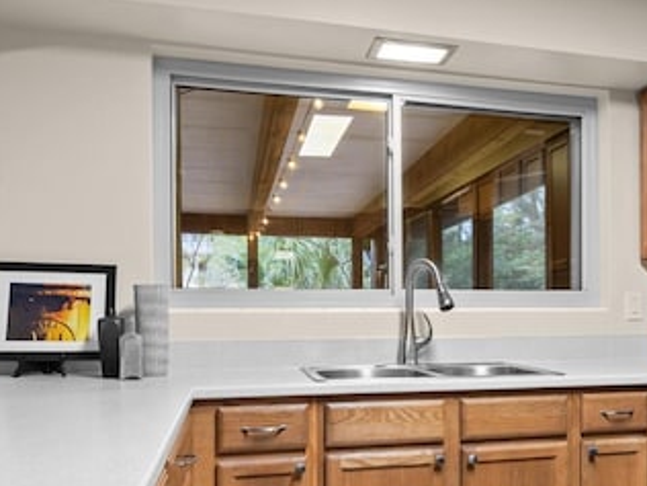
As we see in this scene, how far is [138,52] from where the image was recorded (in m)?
2.80

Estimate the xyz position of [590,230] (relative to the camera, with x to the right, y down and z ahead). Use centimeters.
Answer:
(115, -6, 311)

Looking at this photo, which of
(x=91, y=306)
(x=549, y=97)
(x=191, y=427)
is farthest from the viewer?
(x=549, y=97)

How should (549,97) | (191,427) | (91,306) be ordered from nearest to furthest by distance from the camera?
(191,427), (91,306), (549,97)

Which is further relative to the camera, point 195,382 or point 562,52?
point 562,52

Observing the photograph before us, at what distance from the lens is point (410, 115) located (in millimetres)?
3069

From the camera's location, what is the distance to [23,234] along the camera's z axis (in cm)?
268

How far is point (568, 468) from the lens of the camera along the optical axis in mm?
2264

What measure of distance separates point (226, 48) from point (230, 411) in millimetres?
1363

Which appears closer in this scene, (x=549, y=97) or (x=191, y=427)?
(x=191, y=427)

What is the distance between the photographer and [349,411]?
219 centimetres

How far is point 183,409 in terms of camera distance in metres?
1.74

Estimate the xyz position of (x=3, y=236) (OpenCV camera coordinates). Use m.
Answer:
(-1.04, -0.01, 2.67)

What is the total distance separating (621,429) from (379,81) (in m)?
1.60

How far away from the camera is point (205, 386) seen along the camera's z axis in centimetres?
216

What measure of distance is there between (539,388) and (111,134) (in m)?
1.68

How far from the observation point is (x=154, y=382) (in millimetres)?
2330

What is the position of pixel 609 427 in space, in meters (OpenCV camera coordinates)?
(0.92, 0.59, 2.28)

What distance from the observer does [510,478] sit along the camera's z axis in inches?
88.4

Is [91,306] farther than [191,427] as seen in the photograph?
Yes

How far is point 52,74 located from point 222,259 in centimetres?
83

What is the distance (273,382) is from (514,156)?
1577mm

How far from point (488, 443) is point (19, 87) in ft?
6.35
